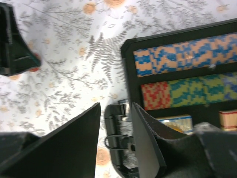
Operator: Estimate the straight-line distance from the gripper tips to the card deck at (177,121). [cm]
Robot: 10
